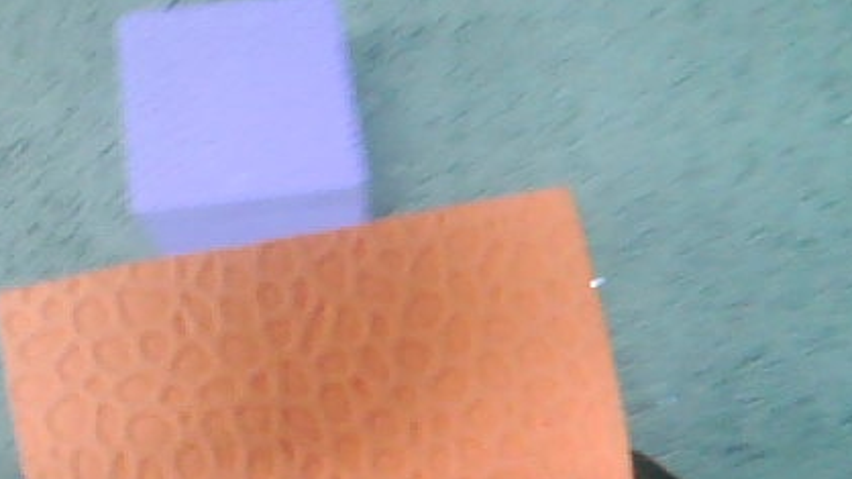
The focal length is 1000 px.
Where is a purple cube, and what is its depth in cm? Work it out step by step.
Position in the image: (243, 133)
Opposite edges: (125, 136), (355, 108)
Apparent span = √((355 - 125)² + (136 - 108)²) = 232 px
Physical span ≈ 6.2 cm
Distance = focal length · physical span / apparent span = 1000 · 6.2 / 232 = 26.7 cm
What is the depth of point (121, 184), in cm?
32.9
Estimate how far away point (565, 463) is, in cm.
9.6
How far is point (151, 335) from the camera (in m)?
0.10
